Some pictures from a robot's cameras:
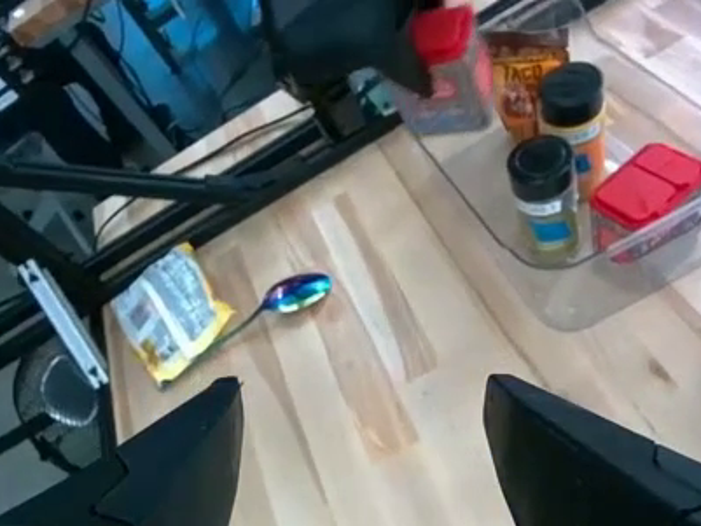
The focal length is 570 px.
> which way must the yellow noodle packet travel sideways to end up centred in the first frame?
Right
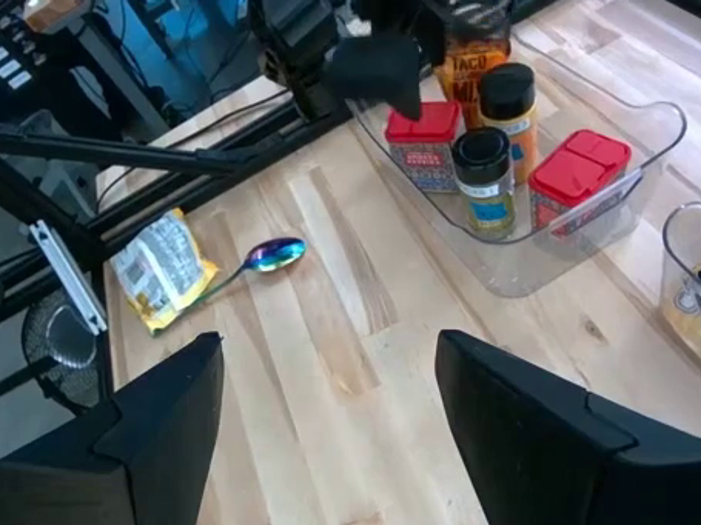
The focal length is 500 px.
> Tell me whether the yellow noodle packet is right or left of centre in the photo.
Left
